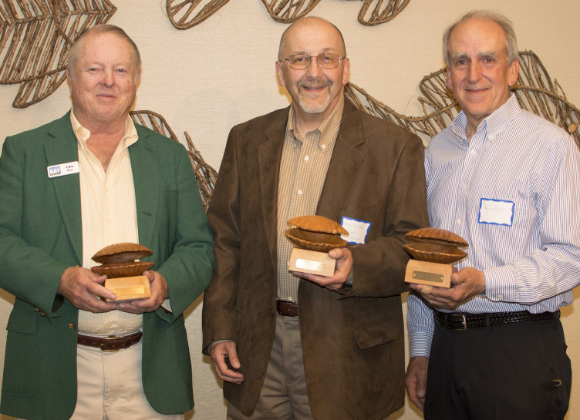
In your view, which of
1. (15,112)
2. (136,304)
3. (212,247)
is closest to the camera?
(136,304)

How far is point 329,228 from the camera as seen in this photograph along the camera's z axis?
1.97 meters

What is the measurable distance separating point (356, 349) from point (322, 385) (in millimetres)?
203

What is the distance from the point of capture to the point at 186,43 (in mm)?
3327

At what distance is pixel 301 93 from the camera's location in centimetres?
240

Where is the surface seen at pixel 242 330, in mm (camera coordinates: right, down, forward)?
(-209, 530, 2362)

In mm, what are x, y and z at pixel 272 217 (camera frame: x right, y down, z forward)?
(-75, 33, 2314)

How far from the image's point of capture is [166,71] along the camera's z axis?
131 inches

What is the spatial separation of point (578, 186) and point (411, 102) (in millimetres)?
1443

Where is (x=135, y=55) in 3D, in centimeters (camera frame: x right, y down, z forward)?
(-70, -70, 242)

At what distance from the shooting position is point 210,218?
2.50 meters

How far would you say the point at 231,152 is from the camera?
258cm

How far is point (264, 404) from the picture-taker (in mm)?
2322

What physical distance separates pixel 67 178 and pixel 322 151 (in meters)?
1.09

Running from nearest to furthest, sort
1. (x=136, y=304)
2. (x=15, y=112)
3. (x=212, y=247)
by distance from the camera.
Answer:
(x=136, y=304), (x=212, y=247), (x=15, y=112)

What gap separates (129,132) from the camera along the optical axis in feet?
7.99

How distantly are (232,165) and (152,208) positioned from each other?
1.44ft

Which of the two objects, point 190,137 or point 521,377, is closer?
point 521,377

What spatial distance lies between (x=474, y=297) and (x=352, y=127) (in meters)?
0.89

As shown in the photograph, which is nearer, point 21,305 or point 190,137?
point 21,305

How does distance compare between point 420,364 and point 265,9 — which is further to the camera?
point 265,9

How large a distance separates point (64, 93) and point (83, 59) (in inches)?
44.6

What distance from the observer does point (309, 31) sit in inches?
95.0
